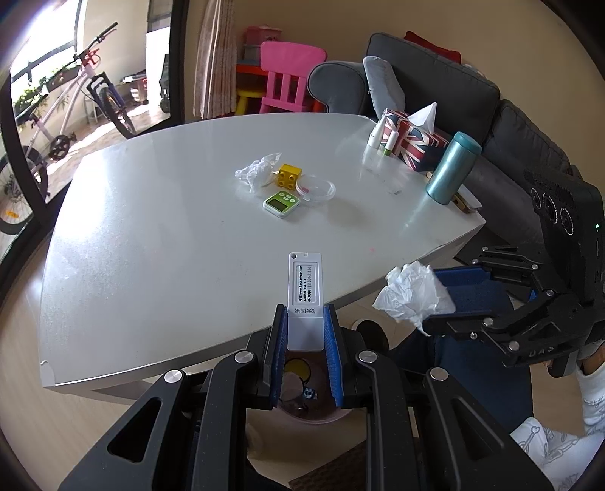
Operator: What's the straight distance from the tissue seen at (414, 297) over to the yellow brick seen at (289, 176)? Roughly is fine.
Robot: 26 centimeters.
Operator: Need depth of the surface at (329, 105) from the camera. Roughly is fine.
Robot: 75 centimeters.
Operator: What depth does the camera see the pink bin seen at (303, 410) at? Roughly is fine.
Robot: 52 centimeters.
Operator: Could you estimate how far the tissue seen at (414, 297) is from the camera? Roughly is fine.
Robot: 15 centimeters.
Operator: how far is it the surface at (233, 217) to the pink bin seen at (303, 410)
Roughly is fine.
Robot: 52 centimeters.
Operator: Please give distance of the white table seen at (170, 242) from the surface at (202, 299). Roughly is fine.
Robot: 10 centimeters.
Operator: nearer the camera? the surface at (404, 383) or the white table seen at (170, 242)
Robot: The surface at (404, 383).
